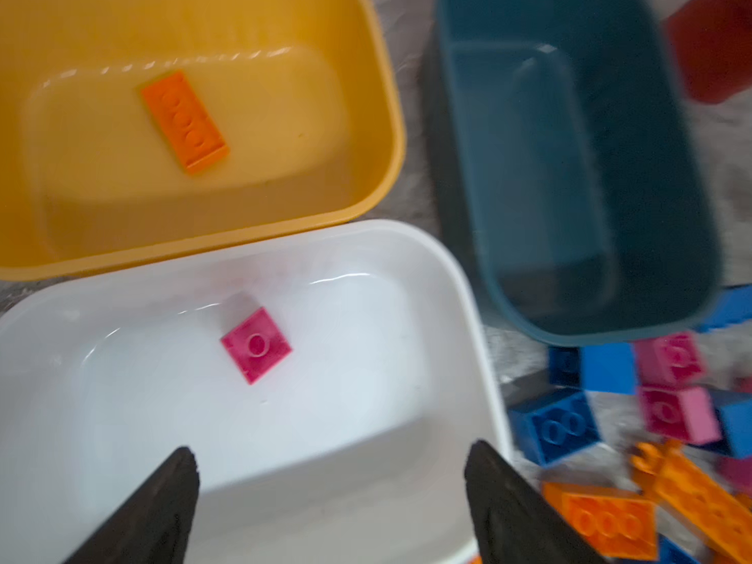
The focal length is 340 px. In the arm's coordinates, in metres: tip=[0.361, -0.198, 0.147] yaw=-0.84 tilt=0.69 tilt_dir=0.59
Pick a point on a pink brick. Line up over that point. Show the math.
Pink brick: at (256, 345)
Where the gripper would land: (302, 396)
Gap right in the image: about -0.030 m
Gap up in the image: about 0.031 m
Image right, in the arm's axes = (cos(yaw), sin(yaw)) = (cos(-0.84), sin(-0.84)) = (0.667, -0.745)
Image up, in the arm's axes = (-sin(yaw), cos(yaw)) = (0.745, 0.667)
Move = gap right * image right + gap up * image up = -0.030 * (0.667, -0.745) + 0.031 * (0.745, 0.667) = (0.003, 0.043) m
Goal = tip + move = (0.361, -0.198) + (0.003, 0.043) = (0.364, -0.155) m
Length of the move = sqrt(0.003^2 + 0.043^2) = 0.043 m
Lined up before moving (within 0.02 m)? 0.043 >= 0.02, so no
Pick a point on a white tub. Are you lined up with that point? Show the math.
White tub: at (26, 429)
Where the gripper would land: (302, 396)
Gap right in the image: about -0.141 m
Gap up in the image: about -0.008 m
Image right, in the arm's axes = (cos(yaw), sin(yaw)) = (cos(-0.84), sin(-0.84)) = (0.667, -0.745)
Image up, in the arm's axes = (-sin(yaw), cos(yaw)) = (0.745, 0.667)
Move = gap right * image right + gap up * image up = -0.141 * (0.667, -0.745) + (-0.008) * (0.745, 0.667) = (-0.100, 0.100) m
Goal = tip + move = (0.361, -0.198) + (-0.100, 0.100) = (0.261, -0.098) m
Length of the move = sqrt((-0.100)^2 + 0.100^2) = 0.141 m
Lined up (within 0.02 m)? 0.141 >= 0.02, so no
